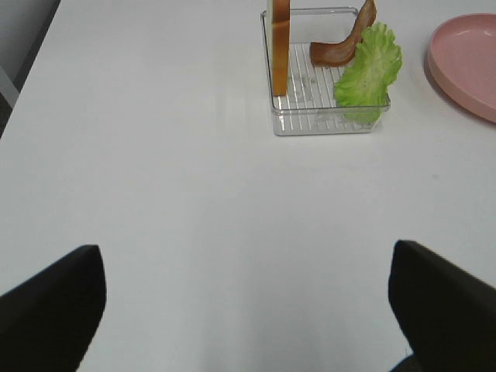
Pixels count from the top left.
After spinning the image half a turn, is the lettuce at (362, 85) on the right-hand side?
No
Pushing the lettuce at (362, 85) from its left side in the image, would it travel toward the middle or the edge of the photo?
The edge
